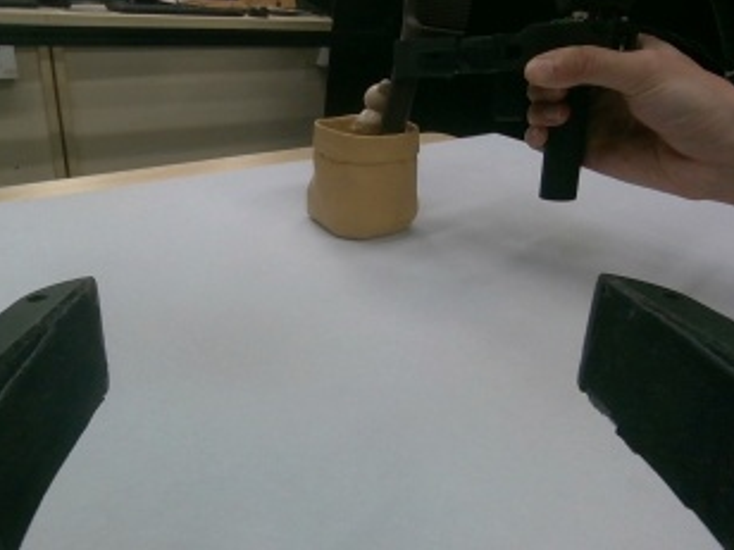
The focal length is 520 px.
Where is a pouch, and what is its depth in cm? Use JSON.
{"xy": [365, 175], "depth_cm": 35.5}
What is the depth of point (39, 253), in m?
0.332
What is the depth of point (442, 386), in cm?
24.4
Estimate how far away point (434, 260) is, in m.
0.360
